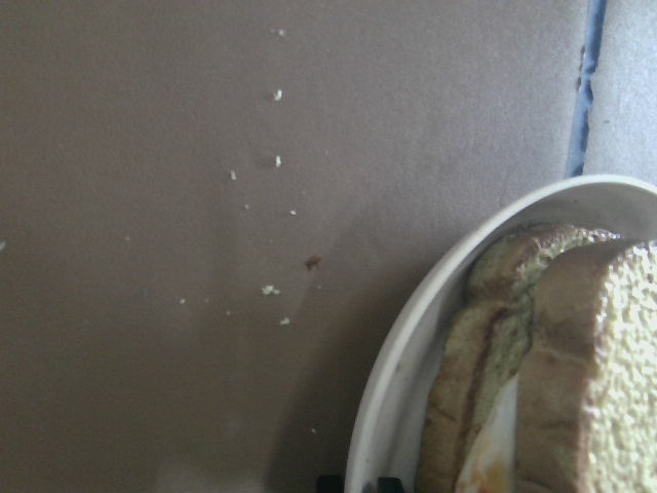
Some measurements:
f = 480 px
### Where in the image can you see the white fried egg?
(496, 452)

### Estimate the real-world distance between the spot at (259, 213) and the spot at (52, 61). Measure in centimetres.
6.3

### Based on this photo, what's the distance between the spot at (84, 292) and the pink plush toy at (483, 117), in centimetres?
no pink plush toy in this image

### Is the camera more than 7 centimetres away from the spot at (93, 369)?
yep

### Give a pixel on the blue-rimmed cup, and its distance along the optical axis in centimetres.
no blue-rimmed cup in view

